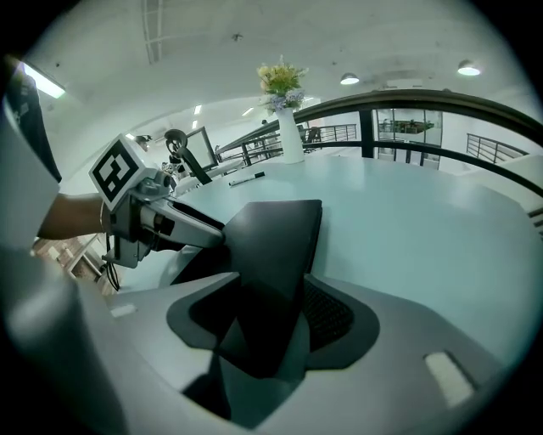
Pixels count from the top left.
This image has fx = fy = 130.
Between the notebook near (x=276, y=230) and pixel (x=278, y=192), the greater distance from the camera belongs to pixel (x=278, y=192).
Between pixel (x=174, y=133) and pixel (x=187, y=227), the greater distance from the camera belongs to pixel (x=174, y=133).
Between pixel (x=272, y=177) and pixel (x=251, y=272), the greater distance from the camera belongs to pixel (x=272, y=177).
Between pixel (x=314, y=98) and pixel (x=170, y=252), the greater distance from the camera belongs to pixel (x=314, y=98).
From pixel (x=174, y=133) to the notebook near (x=276, y=230) it is 37.6 inches.
As the crow flies, pixel (x=278, y=192) to pixel (x=170, y=252) is 10.8 inches.
